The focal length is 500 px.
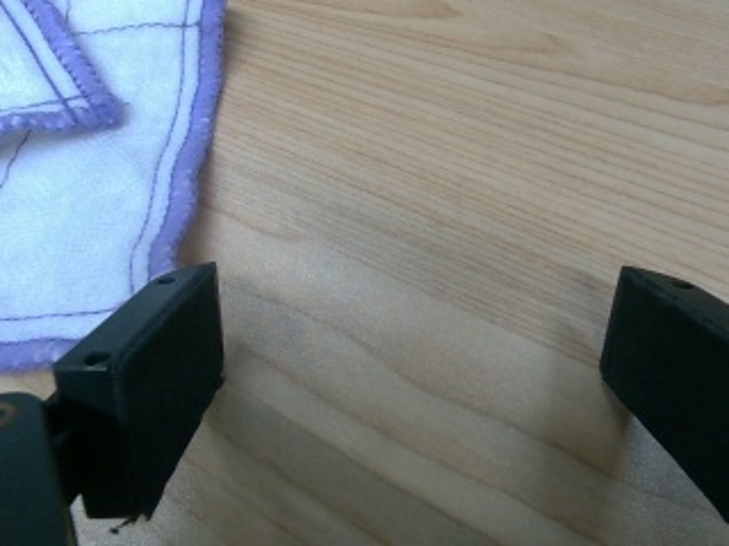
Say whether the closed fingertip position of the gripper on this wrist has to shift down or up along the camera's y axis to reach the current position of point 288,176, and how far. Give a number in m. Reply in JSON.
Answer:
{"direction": "up", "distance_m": 0.031}

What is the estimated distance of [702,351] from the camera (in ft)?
0.222

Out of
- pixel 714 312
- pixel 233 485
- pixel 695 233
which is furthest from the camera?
pixel 695 233

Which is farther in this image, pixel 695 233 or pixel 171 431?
pixel 695 233

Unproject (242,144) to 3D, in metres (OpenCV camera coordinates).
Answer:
(-0.032, -0.034, 0.129)

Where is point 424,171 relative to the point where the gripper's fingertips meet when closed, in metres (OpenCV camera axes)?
(0.007, -0.032, 0.012)

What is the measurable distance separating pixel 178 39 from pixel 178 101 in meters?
0.019

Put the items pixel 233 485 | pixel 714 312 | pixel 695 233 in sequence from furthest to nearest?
pixel 695 233 > pixel 233 485 > pixel 714 312

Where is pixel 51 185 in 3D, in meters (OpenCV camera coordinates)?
(-0.075, -0.021, 0.118)

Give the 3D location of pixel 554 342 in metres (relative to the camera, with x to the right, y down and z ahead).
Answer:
(0.040, 0.015, 0.103)

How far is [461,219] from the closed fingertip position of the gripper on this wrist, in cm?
2.4

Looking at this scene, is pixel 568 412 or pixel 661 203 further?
pixel 661 203

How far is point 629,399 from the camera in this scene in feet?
0.290

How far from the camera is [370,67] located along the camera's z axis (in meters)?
0.142

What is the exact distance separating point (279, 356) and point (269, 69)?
0.086 m

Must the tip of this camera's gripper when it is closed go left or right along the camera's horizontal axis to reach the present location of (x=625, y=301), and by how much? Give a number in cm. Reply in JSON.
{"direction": "right", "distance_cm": 3.5}

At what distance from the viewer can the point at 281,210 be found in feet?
0.391

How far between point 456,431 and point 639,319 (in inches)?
1.51

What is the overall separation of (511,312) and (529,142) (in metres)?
0.050

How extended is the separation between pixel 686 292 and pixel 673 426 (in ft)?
0.067

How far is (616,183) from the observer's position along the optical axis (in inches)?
4.82

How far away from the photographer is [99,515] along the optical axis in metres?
0.063

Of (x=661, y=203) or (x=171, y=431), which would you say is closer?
(x=171, y=431)

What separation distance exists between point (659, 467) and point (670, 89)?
104 mm

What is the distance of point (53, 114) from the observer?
0.121 meters

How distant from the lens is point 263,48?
147mm

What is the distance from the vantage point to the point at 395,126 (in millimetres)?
132
